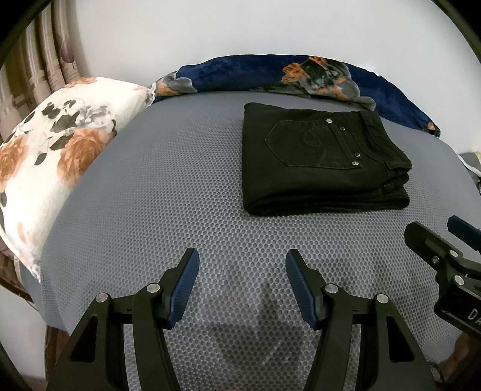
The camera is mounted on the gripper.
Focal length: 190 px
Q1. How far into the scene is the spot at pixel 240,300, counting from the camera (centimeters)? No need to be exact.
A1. 16

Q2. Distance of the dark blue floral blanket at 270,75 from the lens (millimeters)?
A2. 402

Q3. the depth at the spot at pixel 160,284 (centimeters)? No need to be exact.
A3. 8

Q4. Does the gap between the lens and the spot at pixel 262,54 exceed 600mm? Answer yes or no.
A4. no

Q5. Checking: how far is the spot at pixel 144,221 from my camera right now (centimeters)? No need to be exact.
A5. 22

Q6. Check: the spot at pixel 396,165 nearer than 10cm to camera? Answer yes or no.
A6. no

